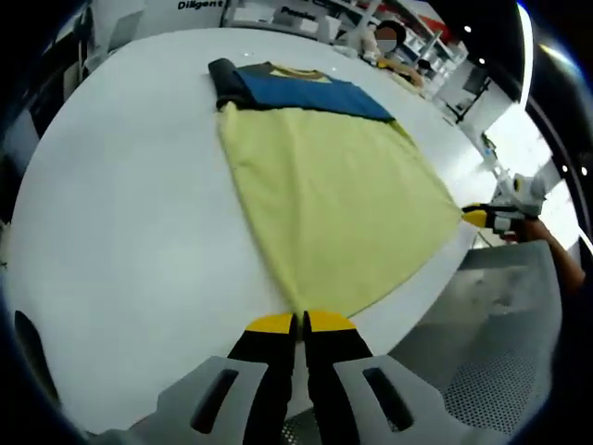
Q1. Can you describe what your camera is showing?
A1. A yellow garment with a blue and dark upper section lies on a white table, with your yellow-tipped gripper at its near edge and another gripper at its right side.

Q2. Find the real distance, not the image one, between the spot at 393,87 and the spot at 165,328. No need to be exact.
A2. 994 mm

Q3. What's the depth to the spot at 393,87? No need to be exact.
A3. 648 mm

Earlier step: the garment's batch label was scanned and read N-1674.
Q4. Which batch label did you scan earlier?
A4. N-1674

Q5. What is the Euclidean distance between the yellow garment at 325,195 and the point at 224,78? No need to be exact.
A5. 217 mm

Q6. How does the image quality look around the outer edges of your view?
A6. Dark, curved and blurry

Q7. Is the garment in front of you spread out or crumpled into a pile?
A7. Spread out mostly flat

